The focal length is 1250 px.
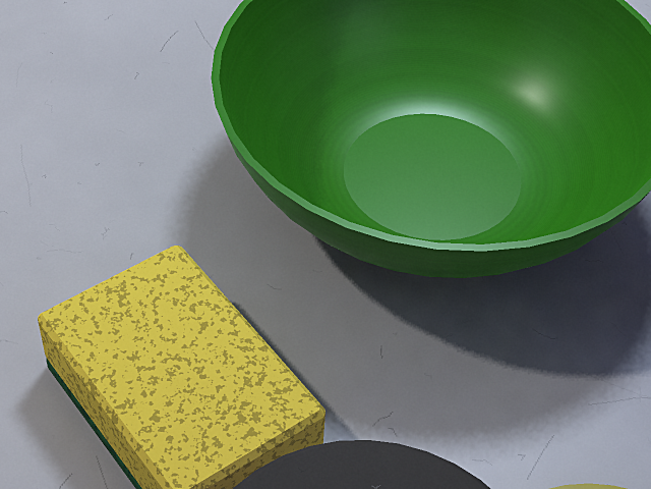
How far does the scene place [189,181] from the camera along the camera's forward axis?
514 millimetres

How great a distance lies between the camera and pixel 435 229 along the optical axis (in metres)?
0.497

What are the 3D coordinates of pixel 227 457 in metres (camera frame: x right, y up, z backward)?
(-0.031, -0.067, -0.392)

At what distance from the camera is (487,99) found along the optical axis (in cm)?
54.4

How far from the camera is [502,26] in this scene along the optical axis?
0.544 m

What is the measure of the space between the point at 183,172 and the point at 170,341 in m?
0.115

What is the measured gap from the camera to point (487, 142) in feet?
1.743

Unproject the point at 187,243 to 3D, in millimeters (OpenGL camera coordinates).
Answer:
(-54, 0, -492)

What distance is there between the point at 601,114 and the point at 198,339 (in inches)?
7.89

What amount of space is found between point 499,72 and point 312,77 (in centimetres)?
8.2

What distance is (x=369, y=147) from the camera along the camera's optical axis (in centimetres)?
52.6

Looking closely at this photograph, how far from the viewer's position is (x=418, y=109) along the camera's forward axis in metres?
0.543

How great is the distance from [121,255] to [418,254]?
128mm

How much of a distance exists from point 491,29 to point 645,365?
0.167 m

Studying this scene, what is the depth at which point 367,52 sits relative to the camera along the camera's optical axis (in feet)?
1.787

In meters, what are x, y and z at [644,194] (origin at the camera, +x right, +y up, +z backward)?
(0.111, 0.018, -0.438)

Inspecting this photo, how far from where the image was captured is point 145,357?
16.42 inches
